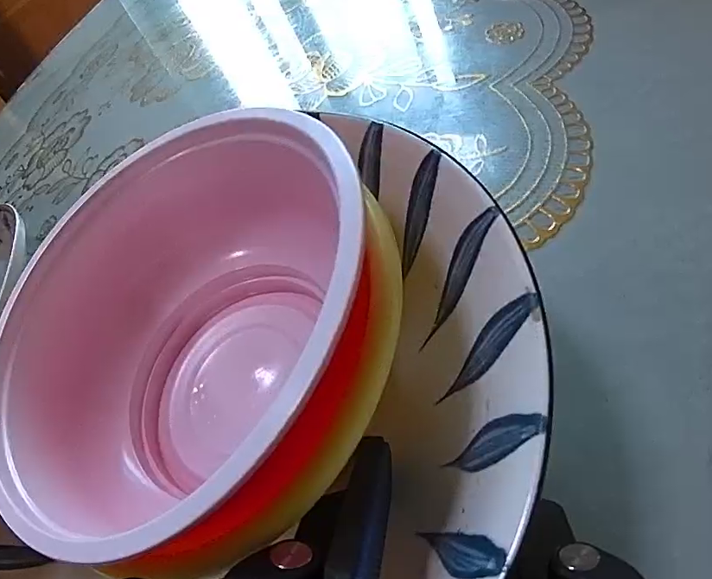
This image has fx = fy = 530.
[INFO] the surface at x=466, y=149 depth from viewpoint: 198 millimetres.
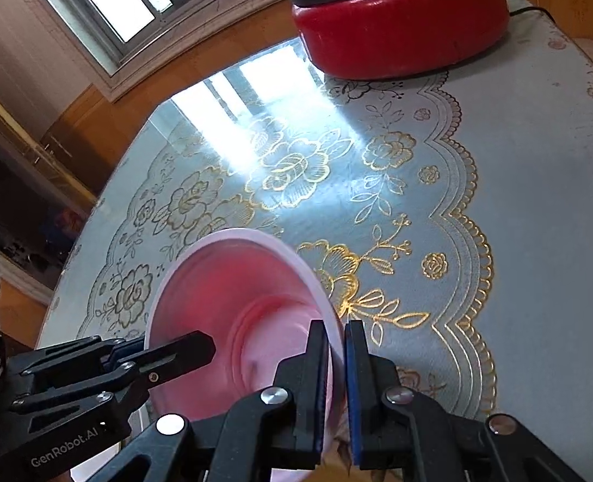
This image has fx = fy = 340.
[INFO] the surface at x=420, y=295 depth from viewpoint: 227 millimetres.
